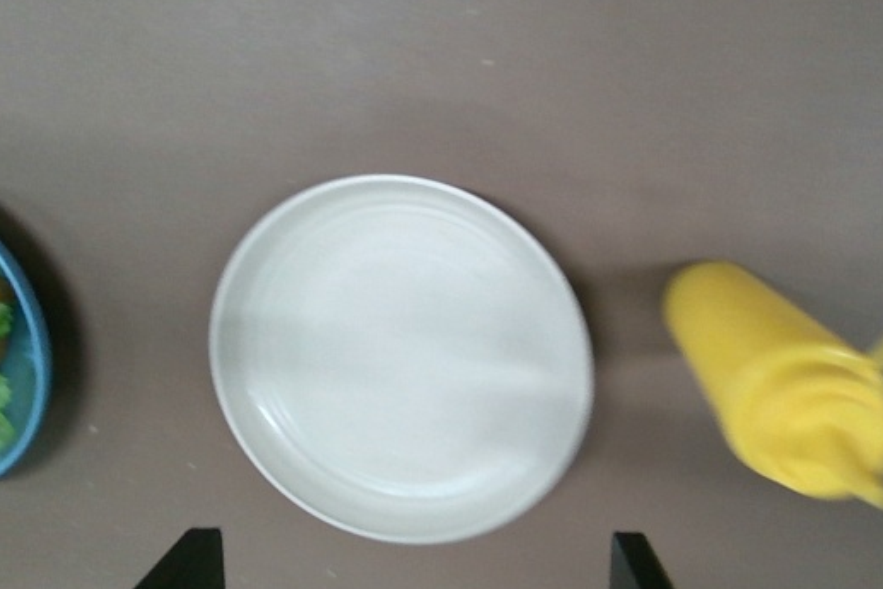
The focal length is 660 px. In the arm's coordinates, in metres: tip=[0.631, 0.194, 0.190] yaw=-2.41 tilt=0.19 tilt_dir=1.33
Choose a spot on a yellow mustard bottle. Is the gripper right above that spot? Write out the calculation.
Yellow mustard bottle: at (779, 379)
Spot straight below the gripper: (499, 343)
Gap right in the image ≈ 0.097 m
Gap up in the image ≈ 0.029 m (measured in the arm's xy plane; from this camera angle, the point appears below the landing spot)
Image right, in the arm's axes = (cos(yaw), sin(yaw)) = (cos(-2.41), sin(-2.41)) = (-0.744, -0.668)
Image up, in the arm's axes = (-sin(yaw), cos(yaw)) = (0.668, -0.744)
Move = gap right · image right + gap up · image up = 0.097 · (-0.744, -0.668) + 0.029 · (0.668, -0.744) = (-0.053, -0.086) m
New position = tip + move = (0.631, 0.194) + (-0.053, -0.086) = (0.578, 0.108) m
Distance to move = √((-0.053)² + (-0.086)²) = 0.101 m
Lined up (within 0.02 m)? 0.101 ≥ 0.02, so no
